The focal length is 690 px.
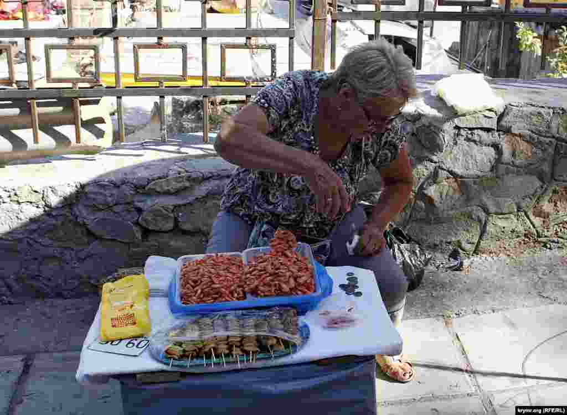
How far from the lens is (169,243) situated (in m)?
3.41

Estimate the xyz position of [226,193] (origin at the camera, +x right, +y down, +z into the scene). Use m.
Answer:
(-0.23, -0.05, 2.77)

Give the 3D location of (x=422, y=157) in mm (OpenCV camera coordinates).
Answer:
(723, -260, 3566)

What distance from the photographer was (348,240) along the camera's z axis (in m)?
2.69

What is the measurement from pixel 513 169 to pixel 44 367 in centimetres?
251

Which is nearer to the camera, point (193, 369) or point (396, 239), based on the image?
point (193, 369)

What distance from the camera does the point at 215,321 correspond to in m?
2.04

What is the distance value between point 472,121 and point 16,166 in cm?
232

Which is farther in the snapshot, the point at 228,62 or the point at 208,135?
the point at 228,62

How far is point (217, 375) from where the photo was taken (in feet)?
6.30

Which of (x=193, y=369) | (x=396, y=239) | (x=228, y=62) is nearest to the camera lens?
(x=193, y=369)

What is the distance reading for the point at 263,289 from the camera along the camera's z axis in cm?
215

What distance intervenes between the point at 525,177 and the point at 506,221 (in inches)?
10.0

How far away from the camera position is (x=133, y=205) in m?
3.33

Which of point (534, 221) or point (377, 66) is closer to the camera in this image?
point (377, 66)

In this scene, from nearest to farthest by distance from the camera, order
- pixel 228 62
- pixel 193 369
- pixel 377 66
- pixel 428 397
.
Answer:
pixel 193 369, pixel 377 66, pixel 428 397, pixel 228 62

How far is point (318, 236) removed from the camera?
8.92ft

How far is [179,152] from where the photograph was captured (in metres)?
3.56

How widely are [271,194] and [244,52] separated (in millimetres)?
4031

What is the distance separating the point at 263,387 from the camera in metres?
1.93

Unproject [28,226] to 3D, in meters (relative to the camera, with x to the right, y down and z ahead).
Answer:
(-1.23, 0.09, 3.30)

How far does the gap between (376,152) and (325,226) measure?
0.35 metres

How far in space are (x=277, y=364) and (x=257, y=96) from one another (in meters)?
1.02
